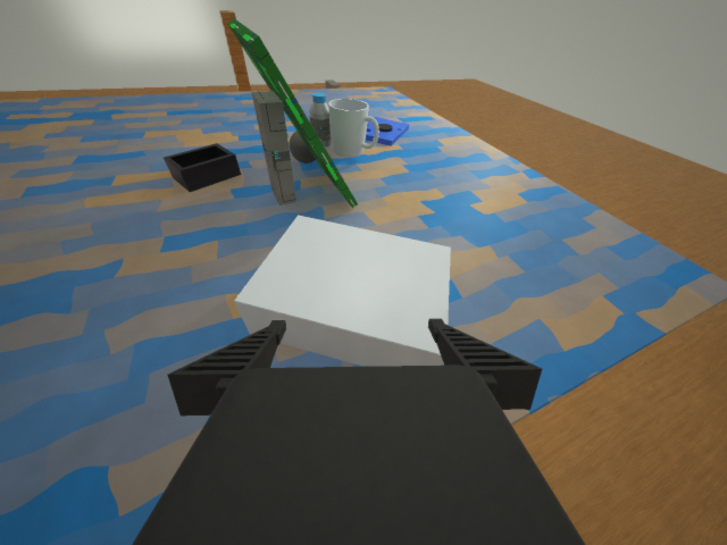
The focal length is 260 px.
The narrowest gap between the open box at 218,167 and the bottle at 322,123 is 206 mm.
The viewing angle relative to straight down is 43°.
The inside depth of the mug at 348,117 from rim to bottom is 97 mm.
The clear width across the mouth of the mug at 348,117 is 81 mm.
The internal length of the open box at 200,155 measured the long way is 85 mm.
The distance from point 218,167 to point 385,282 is 420 mm.
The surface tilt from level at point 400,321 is 0°.
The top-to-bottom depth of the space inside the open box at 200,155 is 32 mm.
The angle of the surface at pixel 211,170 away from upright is 0°.
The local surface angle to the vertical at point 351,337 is 1°.
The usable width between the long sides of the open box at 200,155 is 52 mm.
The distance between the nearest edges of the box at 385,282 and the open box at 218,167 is 262 mm.
